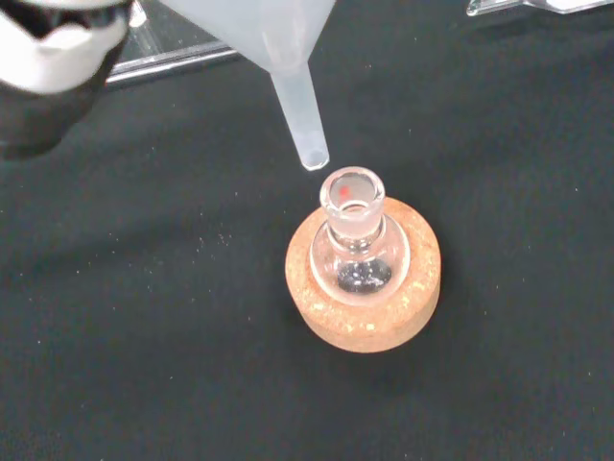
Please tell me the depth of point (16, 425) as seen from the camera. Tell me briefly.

Around 31.7cm.

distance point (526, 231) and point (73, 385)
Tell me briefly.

That's roughly 26.1cm.

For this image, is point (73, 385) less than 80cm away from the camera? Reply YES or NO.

YES

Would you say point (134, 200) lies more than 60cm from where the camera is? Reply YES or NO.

NO

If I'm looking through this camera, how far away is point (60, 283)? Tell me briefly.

Looks like 35.7cm.

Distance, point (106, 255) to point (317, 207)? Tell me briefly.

Straight line: 13.2cm.

